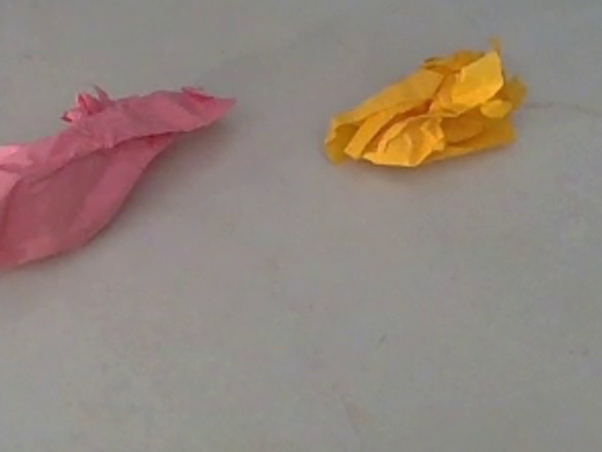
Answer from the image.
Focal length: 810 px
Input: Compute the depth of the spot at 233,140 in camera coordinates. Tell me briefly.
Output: Roughly 0.244 m from the viewpoint.
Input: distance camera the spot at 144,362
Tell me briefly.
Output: Maybe 0.210 m.
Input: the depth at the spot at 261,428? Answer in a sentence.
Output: The depth is 0.205 m.
